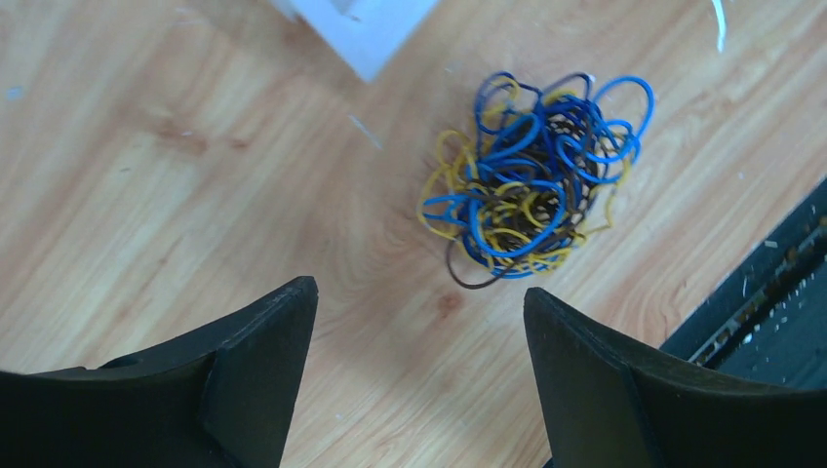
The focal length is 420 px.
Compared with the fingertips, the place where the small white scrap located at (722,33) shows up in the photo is higher.
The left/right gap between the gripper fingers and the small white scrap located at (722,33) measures 158mm right.
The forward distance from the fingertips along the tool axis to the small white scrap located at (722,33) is 147mm.
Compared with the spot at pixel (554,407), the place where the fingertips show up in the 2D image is higher.
